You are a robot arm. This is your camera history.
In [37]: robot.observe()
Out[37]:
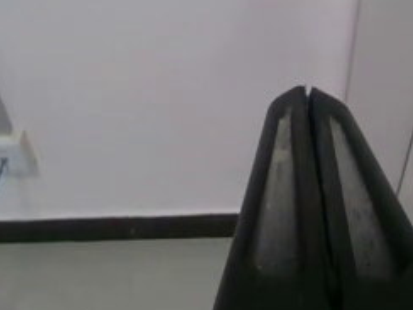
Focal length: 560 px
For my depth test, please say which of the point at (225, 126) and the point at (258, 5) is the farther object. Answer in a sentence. Between the point at (225, 126) and the point at (258, 5), the object deeper in the scene is the point at (225, 126).
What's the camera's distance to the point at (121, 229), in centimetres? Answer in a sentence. Seen from the camera, the point at (121, 229) lies at a depth of 113.0 cm.
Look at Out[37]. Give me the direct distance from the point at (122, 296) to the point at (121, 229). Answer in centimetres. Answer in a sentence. The distance of the point at (122, 296) from the point at (121, 229) is about 13.0 cm.
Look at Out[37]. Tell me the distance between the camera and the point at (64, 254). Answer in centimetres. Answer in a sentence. The z-distance from the camera to the point at (64, 254) is 114.5 cm.
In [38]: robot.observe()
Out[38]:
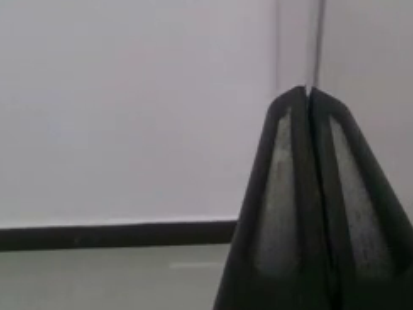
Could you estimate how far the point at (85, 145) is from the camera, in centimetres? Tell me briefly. The scene depth at the point at (85, 145) is 95.4 cm.
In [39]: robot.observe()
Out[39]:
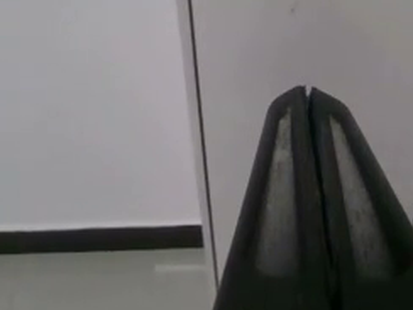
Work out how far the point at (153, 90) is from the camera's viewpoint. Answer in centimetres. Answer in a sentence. The camera sees the point at (153, 90) at a depth of 86.2 cm.
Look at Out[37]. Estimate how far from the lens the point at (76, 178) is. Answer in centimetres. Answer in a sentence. From where the picture was taken, the point at (76, 178) is about 103.7 cm away.
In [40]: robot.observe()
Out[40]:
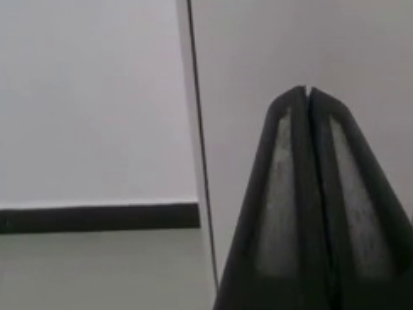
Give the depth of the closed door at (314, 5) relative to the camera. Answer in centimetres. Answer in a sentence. Judging by eye, the closed door at (314, 5) is 44.2 cm from the camera.
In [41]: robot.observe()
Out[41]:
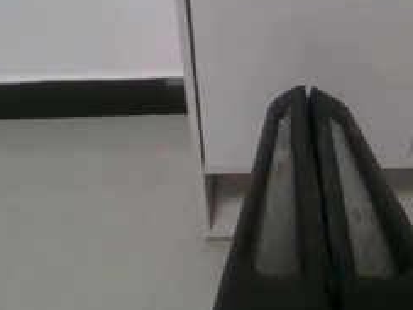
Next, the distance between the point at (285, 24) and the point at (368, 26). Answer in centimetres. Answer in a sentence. The point at (368, 26) lies at a distance from the point at (285, 24) of about 7.9 cm.
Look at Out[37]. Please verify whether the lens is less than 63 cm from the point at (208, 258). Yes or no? No.
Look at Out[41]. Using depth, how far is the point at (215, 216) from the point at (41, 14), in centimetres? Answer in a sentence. As the crow flies, the point at (215, 216) to the point at (41, 14) is 38.1 cm.
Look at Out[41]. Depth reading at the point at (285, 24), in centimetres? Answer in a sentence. The camera's distance to the point at (285, 24) comes out to 50.7 cm.
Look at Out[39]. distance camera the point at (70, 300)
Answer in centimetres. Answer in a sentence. From the lens, the point at (70, 300) is about 108.5 cm away.
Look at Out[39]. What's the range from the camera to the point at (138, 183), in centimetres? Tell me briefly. The depth of the point at (138, 183) is 101.8 cm.
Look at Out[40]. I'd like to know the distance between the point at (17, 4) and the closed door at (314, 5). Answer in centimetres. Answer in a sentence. A string stretched from the point at (17, 4) to the closed door at (314, 5) would measure 47.4 cm.
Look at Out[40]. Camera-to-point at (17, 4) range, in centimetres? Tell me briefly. The point at (17, 4) is at a depth of 76.4 cm.
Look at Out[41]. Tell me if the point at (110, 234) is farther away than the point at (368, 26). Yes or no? Yes.
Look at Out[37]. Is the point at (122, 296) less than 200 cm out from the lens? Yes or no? Yes.
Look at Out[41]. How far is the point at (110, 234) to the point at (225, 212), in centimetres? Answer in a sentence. A string stretched from the point at (110, 234) to the point at (225, 212) would measure 16.0 cm.
